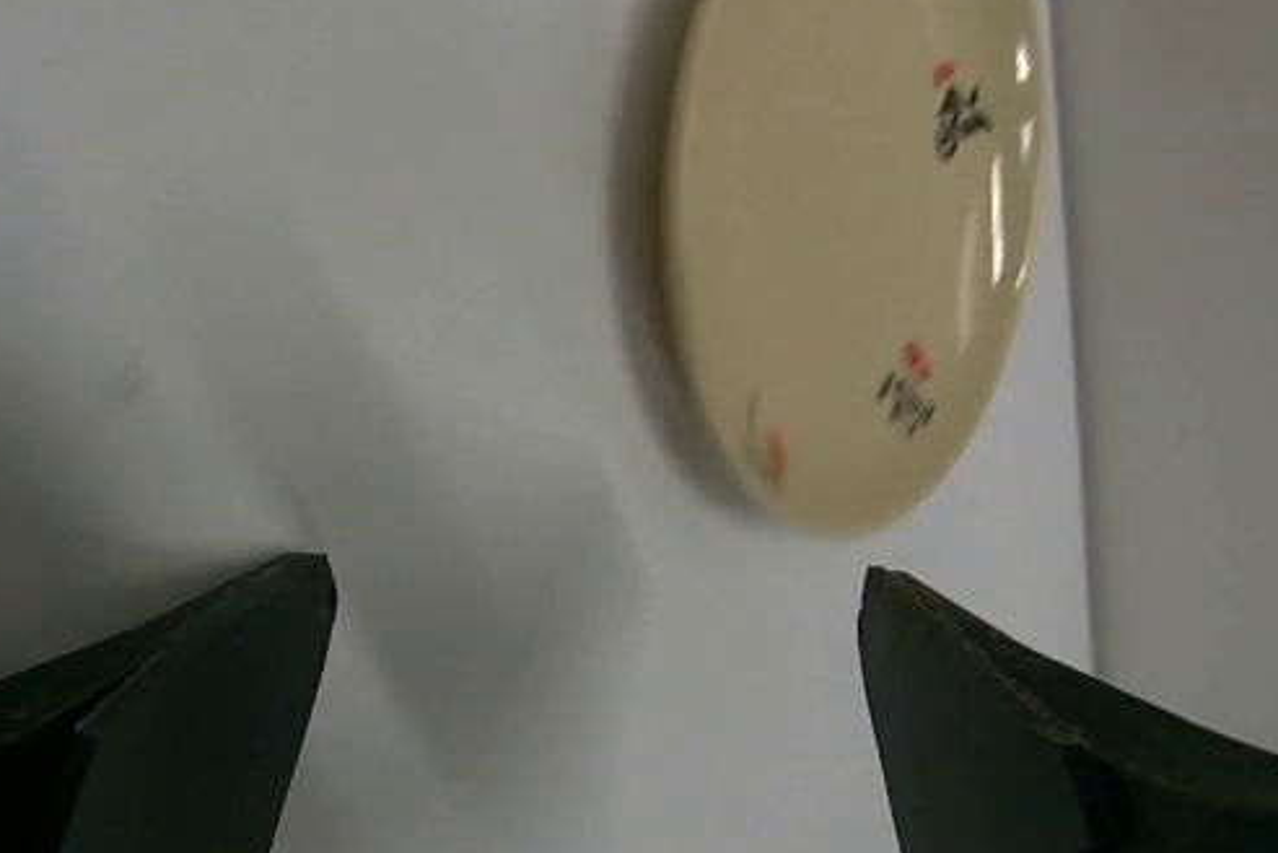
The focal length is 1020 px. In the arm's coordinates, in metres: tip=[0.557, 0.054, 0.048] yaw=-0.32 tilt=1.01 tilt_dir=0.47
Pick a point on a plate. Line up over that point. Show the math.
Plate: at (861, 125)
Where the gripper would land: (446, 543)
Error right in the picture: about 0.115 m
Error up in the picture: about 0.075 m
Picture right, in the arm's axes = (cos(yaw), sin(yaw)) = (cos(-0.32), sin(-0.32)) = (0.949, -0.315)
Picture up, in the arm's axes = (-sin(yaw), cos(yaw)) = (0.315, 0.949)
Move = error right * picture right + error up * picture up = 0.115 * (0.949, -0.315) + 0.075 * (0.315, 0.949) = (0.133, 0.035) m
Goal = tip + move = (0.557, 0.054) + (0.133, 0.035) = (0.690, 0.089) m
Distance to move = sqrt(0.133^2 + 0.035^2) = 0.138 m
Already lined up (within 0.02 m)? 0.138 >= 0.02, so no
